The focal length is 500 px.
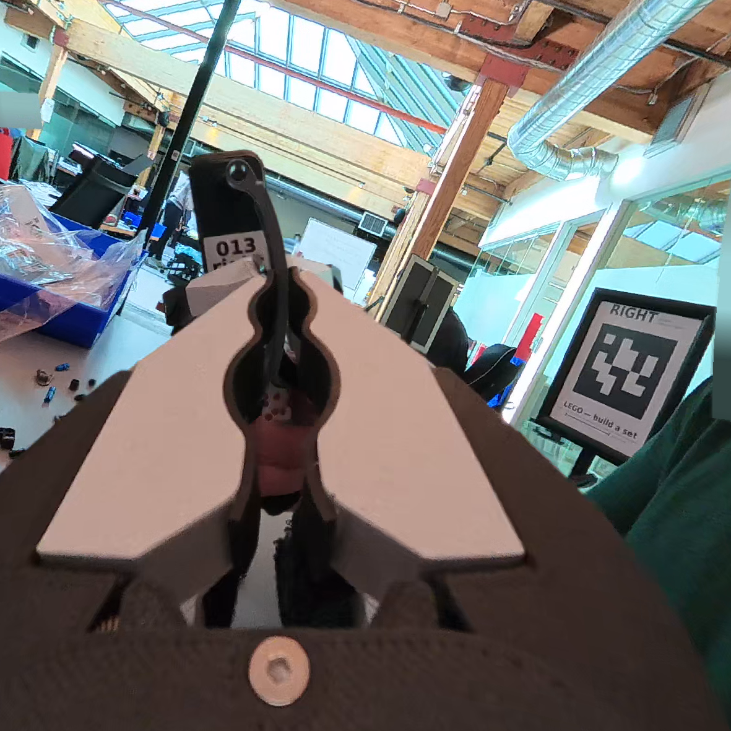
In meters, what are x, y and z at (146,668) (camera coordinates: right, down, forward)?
(-0.022, 0.030, 0.049)

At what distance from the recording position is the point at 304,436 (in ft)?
0.803

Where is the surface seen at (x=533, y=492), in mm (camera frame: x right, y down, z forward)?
(22, 18, 79)

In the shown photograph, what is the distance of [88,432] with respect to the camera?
0.076 m

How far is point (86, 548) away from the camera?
61 mm

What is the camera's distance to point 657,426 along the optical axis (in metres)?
0.965

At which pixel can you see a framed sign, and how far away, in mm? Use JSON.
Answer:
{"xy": [624, 374], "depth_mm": 1032}

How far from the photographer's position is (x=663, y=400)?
96.5cm

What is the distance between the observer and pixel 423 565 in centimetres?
6.7

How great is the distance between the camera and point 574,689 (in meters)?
0.055

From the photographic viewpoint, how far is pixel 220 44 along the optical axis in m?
1.405
